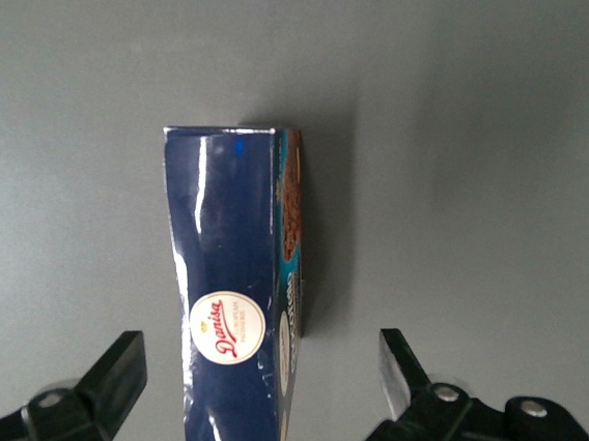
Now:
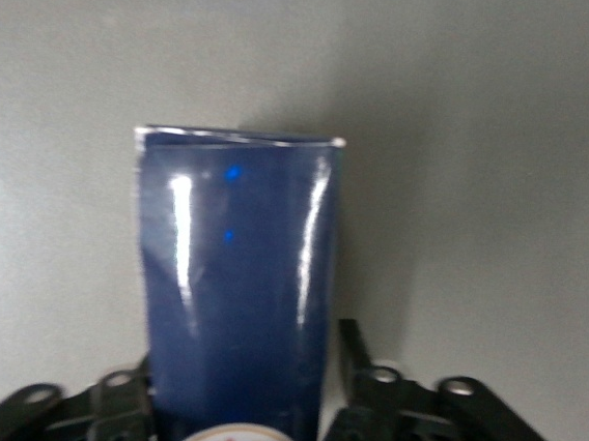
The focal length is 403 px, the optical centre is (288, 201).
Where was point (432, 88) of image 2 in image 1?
[385, 87]
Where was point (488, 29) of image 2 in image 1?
[423, 42]
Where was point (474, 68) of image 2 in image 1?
[414, 71]
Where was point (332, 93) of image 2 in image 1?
[309, 95]
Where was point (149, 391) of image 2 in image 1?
on the gripper
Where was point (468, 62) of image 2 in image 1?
[409, 67]
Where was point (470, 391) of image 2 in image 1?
on the gripper
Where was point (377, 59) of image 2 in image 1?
[342, 68]
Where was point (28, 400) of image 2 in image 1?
on the gripper
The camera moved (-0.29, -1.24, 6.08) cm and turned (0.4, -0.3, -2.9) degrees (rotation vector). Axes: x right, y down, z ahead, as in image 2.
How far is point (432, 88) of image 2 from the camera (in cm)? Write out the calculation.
Same point in image 1: (385, 87)
Lens distortion: small
With the camera's turn undone = (385, 87) rotated by (-0.4, 0.3, 2.9) degrees = (393, 95)
Shift in x = 393 − 432 = -39 px
Pixels from centre = 393 − 288 = 105 px
Depth = (focal length × move right − pixels from centre × move ahead) / shift = (403 × (-0.29) − 105 × 6.08) / (-39) = (-116.87 − 638.4) / (-39) = -755.27 / (-39) = 19.4 cm
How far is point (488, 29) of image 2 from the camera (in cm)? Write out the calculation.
Same point in image 1: (423, 42)
Lens distortion: small
With the camera's turn undone = (423, 42) rotated by (-0.4, 0.3, 2.9) degrees = (433, 52)
Shift in x = 433 − 488 = -55 px
Pixels from centre = 433 − 288 = 145 px
Depth = (focal length × move right − pixels from centre × move ahead) / shift = (403 × (-0.29) − 145 × 6.08) / (-55) = (-116.87 − 881.6) / (-55) = -998.47 / (-55) = 18.2 cm
